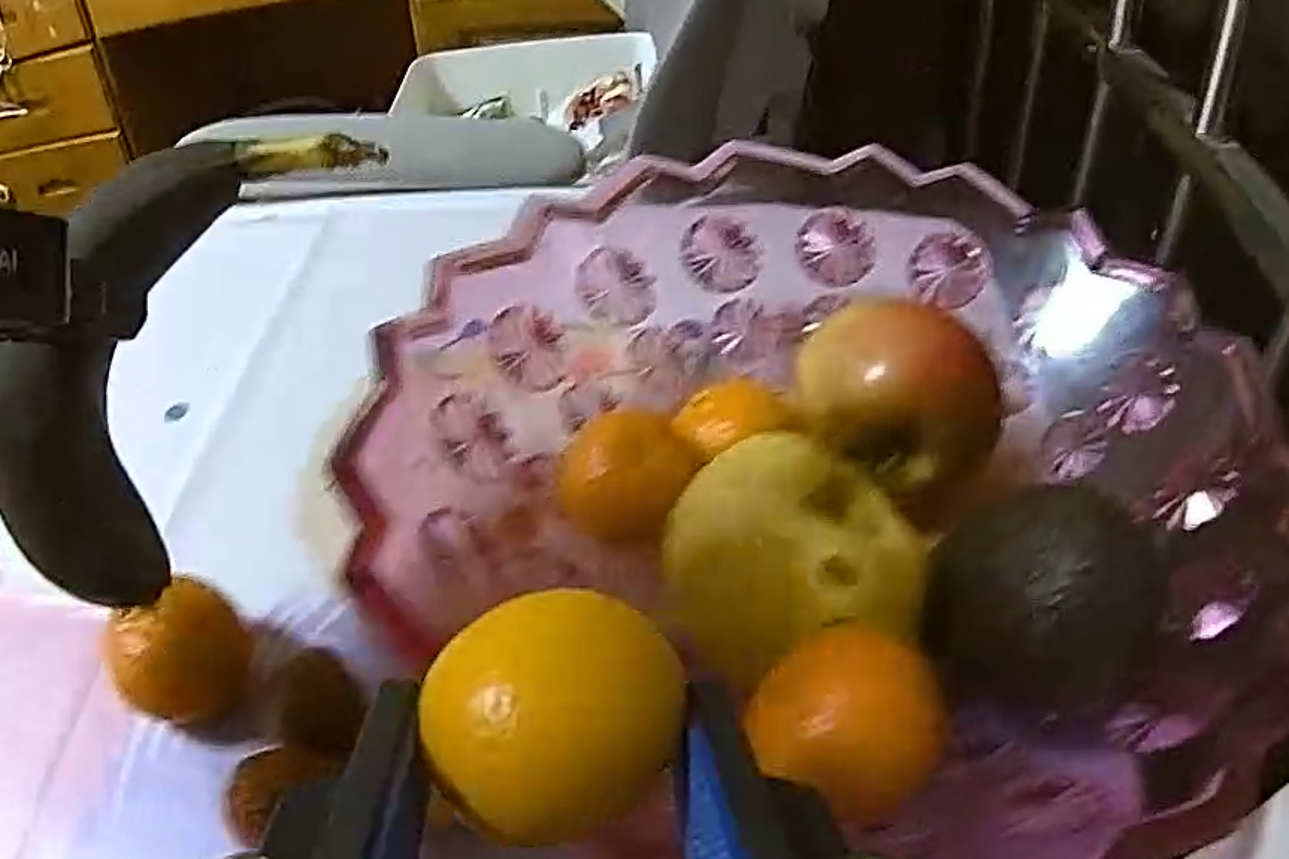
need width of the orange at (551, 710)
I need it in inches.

1.4 in

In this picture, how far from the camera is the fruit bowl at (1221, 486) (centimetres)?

21.9 cm

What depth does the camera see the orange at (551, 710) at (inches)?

4.2 in

